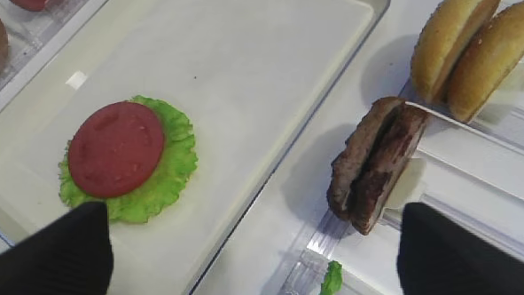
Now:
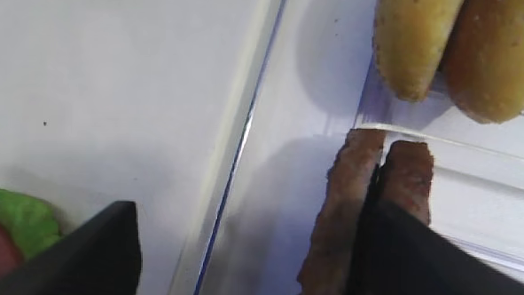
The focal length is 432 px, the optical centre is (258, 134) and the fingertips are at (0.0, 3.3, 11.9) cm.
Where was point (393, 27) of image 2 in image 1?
[423, 45]
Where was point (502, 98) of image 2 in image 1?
[471, 91]
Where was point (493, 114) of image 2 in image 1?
[466, 102]
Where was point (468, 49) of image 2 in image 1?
[460, 70]
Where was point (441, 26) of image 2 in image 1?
[447, 46]
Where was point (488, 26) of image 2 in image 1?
[471, 56]
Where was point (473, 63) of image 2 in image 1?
[461, 76]
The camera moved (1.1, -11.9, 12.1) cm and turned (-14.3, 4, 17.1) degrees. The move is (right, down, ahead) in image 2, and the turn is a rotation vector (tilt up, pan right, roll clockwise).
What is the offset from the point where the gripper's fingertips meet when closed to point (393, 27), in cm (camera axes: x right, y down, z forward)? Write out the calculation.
Match in image 1: (423, 45)
Lens distortion: small
With the camera's turn undone = (423, 45) rotated by (14.3, -4, -17.1) degrees = (352, -117)
Shift in y = -117 - 27 = -144 px
Pixels from centre = -117 - 134 = -251 px
Depth = (focal length · move down - pixels from centre · move ahead) / shift = (432 · (-11.9) - (-251) · 12.1) / (-144) = (-5140.8 - (-3037.1)) / (-144) = -2103.7 / (-144) = 14.6 cm
Right of the camera = (x - centre x) · depth / focal length = (393 - 258) · 14.6 / 432 = 4.6 cm
Down from the camera = (y - centre y) · depth / focal length = (27 - 134) · 14.6 / 432 = -3.6 cm
Offset = (right, down, depth) - fingertips = (4.6, -3.6, 14.6) - (0.0, 3.3, 11.9) = (4.6, -6.9, 2.7) cm
Is that point where the fingertips would close? no
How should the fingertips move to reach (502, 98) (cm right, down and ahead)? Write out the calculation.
Match in image 1: (471, 91)
Lens distortion: small
With the camera's turn undone = (471, 91) rotated by (14.3, -4, -17.1) degrees = (410, -79)
Shift in y = -79 - 98 = -177 px
Pixels from centre = -79 - 134 = -213 px
Depth = (focal length · move down - pixels from centre · move ahead) / shift = (432 · (-11.9) - (-213) · 12.1) / (-177) = (-5140.8 - (-2577.3)) / (-177) = -2563.5 / (-177) = 14.5 cm
Right of the camera = (x - centre x) · depth / focal length = (502 - 258) · 14.5 / 432 = 8.2 cm
Down from the camera = (y - centre y) · depth / focal length = (98 - 134) · 14.5 / 432 = -1.2 cm
Offset = (right, down, depth) - fingertips = (8.2, -1.2, 14.5) - (0.0, 3.3, 11.9) = (8.2, -4.5, 2.6) cm
Is that point where the fingertips would close? no
